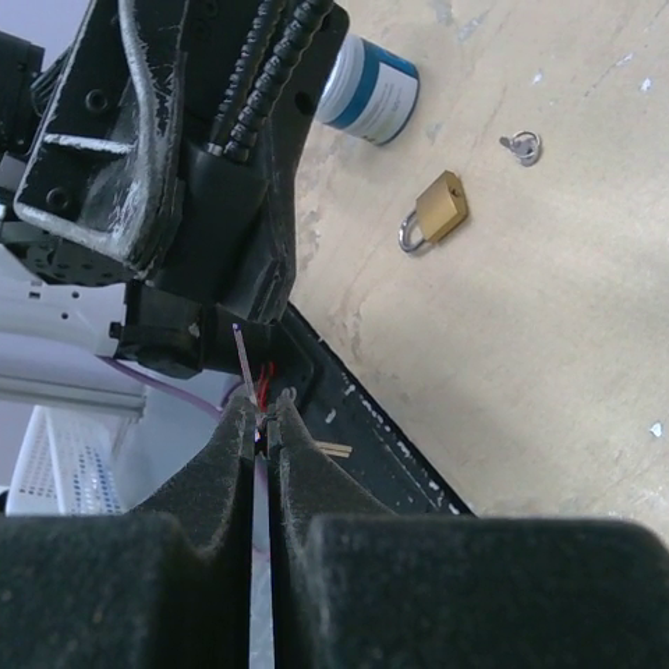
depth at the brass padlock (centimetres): 38
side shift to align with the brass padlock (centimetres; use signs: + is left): -11
